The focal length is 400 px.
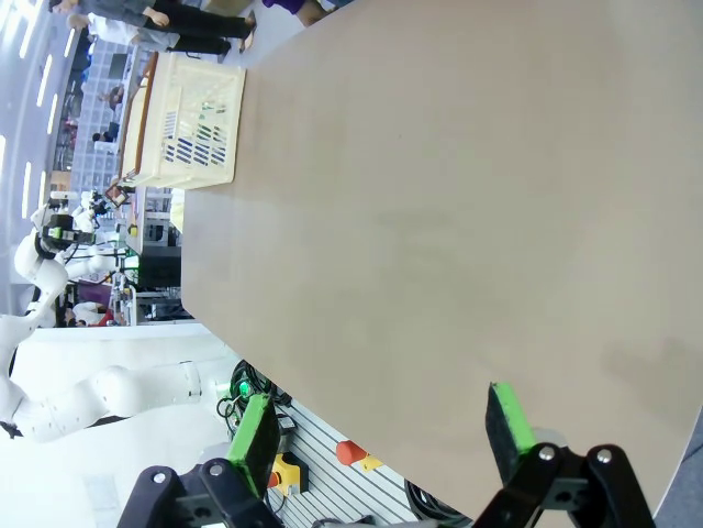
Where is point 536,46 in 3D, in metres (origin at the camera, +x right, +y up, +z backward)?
(0.149, 0.178, -0.249)

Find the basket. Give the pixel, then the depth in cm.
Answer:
(188, 109), 66.2 cm

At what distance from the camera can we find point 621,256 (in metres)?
0.212

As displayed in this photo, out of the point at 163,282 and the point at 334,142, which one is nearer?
the point at 334,142

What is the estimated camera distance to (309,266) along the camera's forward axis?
20.65 inches

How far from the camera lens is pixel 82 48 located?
3380mm

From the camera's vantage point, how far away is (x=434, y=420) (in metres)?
0.348

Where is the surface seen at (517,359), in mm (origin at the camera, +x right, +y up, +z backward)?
(132, -62, -280)

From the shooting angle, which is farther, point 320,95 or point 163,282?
point 163,282

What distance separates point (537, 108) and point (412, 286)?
0.196m

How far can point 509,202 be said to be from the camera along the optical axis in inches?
11.20

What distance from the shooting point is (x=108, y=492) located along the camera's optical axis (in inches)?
45.11

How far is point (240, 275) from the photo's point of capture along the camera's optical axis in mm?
723

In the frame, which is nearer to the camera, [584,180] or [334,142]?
[584,180]

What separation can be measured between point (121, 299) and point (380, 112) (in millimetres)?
2532

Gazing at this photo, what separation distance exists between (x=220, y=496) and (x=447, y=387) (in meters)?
0.287

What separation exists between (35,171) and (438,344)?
473.6 centimetres

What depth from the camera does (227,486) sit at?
0.083 metres
